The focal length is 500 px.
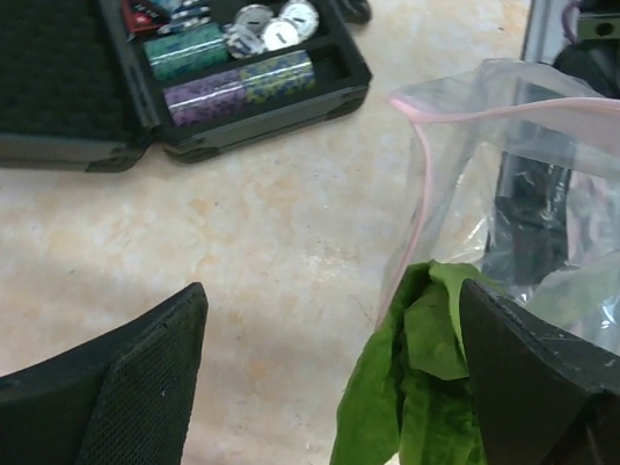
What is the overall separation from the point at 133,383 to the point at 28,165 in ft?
1.158

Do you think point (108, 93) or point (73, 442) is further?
point (108, 93)

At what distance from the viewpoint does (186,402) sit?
0.420ft

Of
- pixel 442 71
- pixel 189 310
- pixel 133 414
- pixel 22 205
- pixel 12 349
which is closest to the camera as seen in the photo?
pixel 133 414

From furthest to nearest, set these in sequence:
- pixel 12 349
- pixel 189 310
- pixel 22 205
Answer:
pixel 22 205 > pixel 12 349 > pixel 189 310

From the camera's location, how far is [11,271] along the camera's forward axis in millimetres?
453

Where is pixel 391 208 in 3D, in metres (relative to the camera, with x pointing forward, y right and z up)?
(0.493, 0.081, 0.024)

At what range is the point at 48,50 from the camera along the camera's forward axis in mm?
441

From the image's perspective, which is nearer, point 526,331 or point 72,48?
point 526,331

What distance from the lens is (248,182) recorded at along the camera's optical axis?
0.493 metres

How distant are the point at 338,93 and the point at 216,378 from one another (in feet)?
0.924

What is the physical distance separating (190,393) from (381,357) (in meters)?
0.068

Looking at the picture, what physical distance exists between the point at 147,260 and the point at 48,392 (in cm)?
40.6

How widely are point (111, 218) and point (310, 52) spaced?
9.69 inches

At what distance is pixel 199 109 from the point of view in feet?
1.475

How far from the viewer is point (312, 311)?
0.455m

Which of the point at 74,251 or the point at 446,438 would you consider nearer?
the point at 446,438

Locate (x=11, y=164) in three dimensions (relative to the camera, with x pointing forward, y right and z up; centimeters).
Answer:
(38.0, -22.1, 5.1)

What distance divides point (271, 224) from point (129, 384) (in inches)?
15.30

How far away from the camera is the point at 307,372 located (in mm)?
438

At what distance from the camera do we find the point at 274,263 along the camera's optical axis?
1.535 ft

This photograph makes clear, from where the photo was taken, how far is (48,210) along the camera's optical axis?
1.551ft

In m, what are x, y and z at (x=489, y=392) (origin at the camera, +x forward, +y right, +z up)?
(0.117, 0.043, -0.038)
